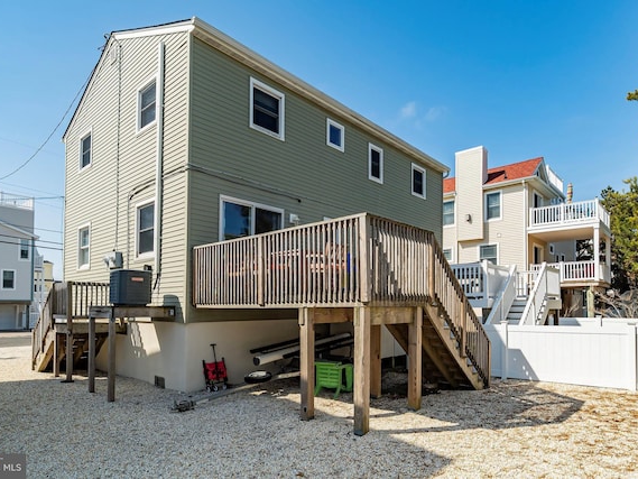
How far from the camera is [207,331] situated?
8805 mm

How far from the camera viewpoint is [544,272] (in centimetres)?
1361

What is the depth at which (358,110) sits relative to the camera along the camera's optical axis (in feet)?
43.3

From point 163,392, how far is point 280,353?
8.15 feet

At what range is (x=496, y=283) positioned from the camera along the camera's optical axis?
13500 millimetres

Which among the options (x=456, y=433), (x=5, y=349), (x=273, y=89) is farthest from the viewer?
(x=5, y=349)

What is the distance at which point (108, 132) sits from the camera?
470 inches

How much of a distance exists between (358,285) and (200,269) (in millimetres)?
3899

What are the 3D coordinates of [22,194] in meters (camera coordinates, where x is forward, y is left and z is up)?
(29.75, 21.22, 3.22)

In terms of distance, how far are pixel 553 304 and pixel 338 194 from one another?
8381 mm

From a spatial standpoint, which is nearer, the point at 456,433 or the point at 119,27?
the point at 456,433

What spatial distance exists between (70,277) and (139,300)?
6.52m

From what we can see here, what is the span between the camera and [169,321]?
8.89m

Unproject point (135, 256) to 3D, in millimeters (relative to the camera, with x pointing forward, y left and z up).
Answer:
(10228, 4500, -409)

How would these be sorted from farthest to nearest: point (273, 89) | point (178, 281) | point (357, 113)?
point (357, 113), point (273, 89), point (178, 281)

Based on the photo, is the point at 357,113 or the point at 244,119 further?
the point at 357,113

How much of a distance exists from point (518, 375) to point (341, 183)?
676cm

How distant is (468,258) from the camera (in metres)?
22.7

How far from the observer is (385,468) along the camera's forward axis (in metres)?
4.58

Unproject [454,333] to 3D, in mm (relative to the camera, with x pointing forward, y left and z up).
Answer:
(7844, -2483, -1727)

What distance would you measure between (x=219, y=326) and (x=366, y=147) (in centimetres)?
765

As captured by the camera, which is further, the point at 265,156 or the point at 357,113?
the point at 357,113

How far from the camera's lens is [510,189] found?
21341 millimetres
